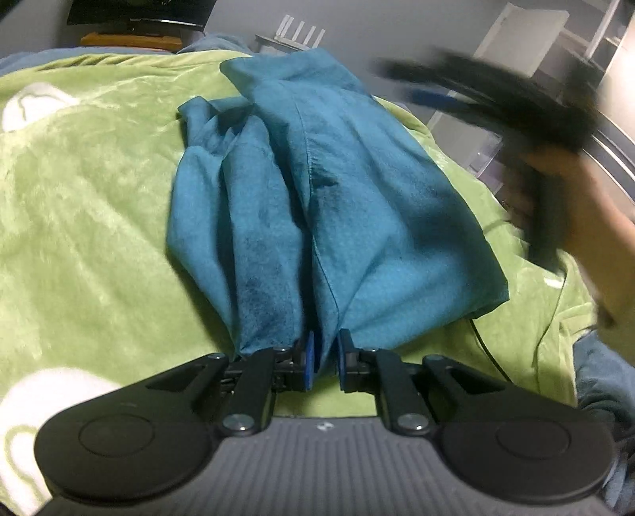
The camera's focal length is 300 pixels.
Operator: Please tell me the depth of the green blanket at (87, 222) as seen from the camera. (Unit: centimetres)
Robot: It's roughly 16.3 centimetres from the lens.
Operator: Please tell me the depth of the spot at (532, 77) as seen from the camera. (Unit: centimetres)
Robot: It's roughly 156.7 centimetres from the lens.
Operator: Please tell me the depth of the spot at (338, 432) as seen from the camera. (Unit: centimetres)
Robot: It's roughly 6.0 centimetres from the lens.
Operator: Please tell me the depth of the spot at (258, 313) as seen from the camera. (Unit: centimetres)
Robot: It's roughly 15.8 centimetres from the lens.
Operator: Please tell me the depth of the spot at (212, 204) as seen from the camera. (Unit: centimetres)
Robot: It's roughly 21.0 centimetres from the lens.
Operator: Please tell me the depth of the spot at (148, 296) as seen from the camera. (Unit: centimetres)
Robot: It's roughly 16.4 centimetres from the lens.
